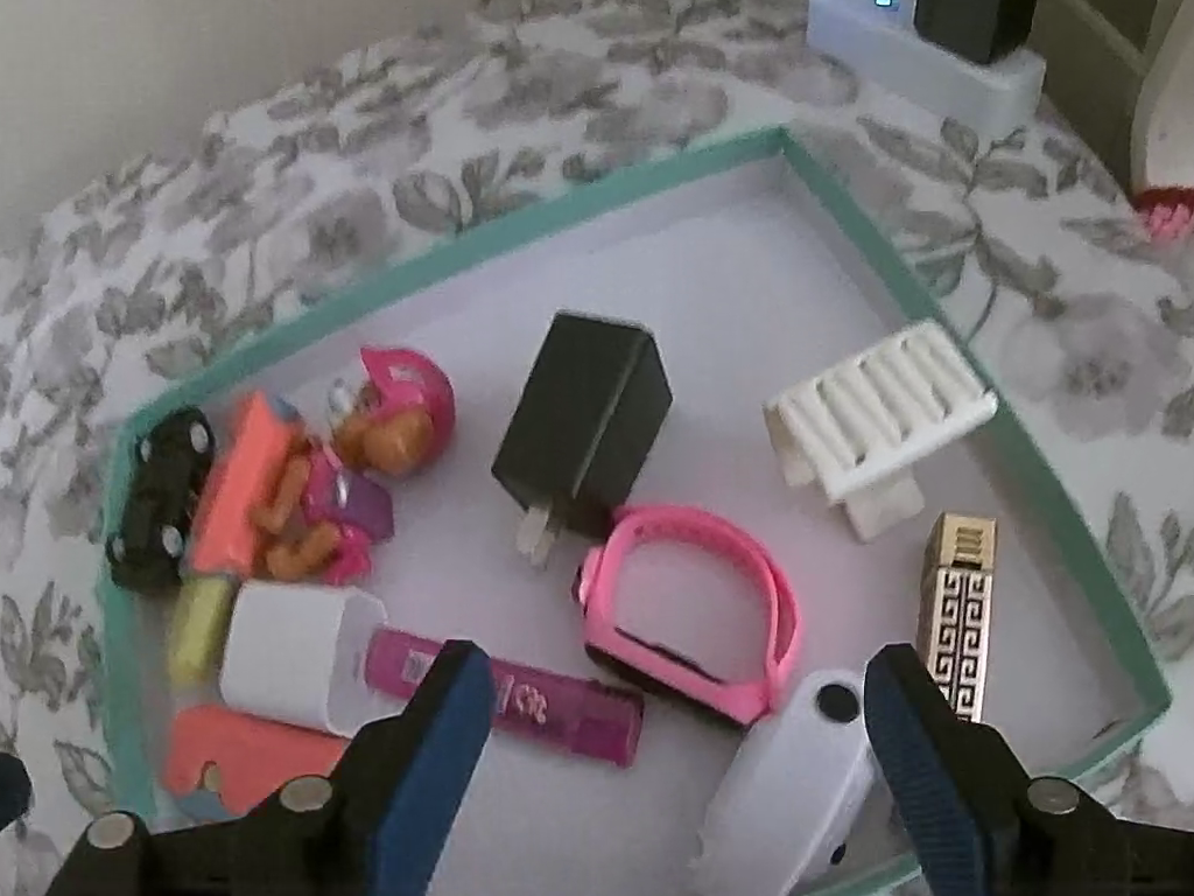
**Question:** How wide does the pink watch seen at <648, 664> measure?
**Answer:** 0.060 m

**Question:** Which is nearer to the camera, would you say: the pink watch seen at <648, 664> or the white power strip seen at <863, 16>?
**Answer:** the pink watch

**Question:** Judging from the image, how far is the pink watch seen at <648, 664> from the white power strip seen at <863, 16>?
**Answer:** 0.296 m

